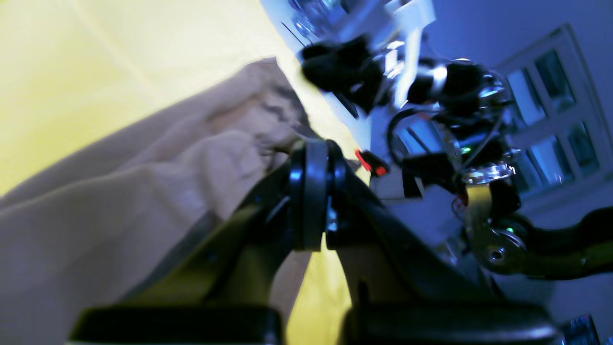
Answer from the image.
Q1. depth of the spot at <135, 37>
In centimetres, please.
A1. 20.5 centimetres.

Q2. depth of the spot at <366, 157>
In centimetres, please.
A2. 64.7 centimetres.

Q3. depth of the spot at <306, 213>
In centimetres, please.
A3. 9.7 centimetres.

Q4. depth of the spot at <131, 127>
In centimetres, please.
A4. 16.7 centimetres.

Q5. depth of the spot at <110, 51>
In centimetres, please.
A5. 18.0 centimetres.

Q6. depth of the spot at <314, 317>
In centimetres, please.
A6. 22.2 centimetres.

